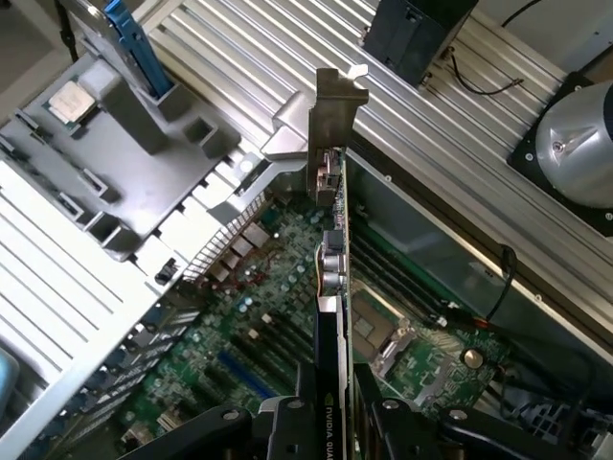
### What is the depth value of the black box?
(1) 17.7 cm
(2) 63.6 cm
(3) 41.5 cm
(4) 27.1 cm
3

